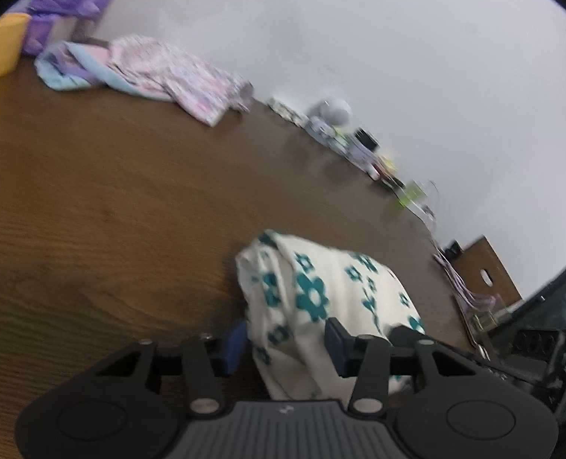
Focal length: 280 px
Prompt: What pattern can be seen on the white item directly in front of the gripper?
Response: It has a teal floral pattern.

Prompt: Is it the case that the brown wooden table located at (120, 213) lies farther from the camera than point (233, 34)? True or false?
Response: False.

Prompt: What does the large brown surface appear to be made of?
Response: Wood

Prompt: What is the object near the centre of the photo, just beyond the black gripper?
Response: A folded piece of fabric

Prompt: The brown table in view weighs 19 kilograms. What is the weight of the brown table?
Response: 19 kilograms

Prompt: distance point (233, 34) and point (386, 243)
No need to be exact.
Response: ~56cm.

